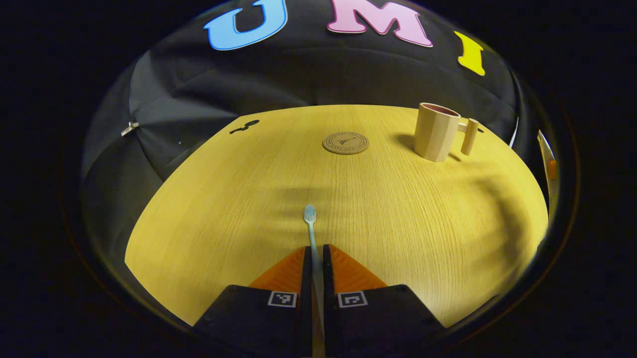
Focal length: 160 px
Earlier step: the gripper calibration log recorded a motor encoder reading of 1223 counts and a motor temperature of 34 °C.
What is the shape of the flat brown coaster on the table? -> The coaster is round.
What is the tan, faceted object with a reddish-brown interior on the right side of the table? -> A mug
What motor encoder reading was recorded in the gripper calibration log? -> 1223 counts
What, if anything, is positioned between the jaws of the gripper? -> The thin handle of a pale blue utensil-like object is between the jaws.
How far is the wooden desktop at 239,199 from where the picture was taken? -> 21.5 centimetres
